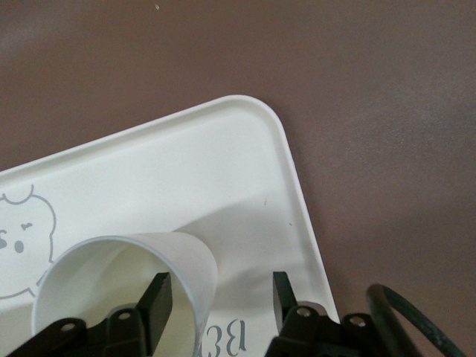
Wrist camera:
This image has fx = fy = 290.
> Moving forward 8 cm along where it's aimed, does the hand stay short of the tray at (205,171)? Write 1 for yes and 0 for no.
0
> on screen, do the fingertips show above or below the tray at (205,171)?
Below.
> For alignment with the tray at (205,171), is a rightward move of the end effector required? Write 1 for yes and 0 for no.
0
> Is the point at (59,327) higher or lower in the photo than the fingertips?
Lower.
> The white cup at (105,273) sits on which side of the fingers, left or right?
Left.
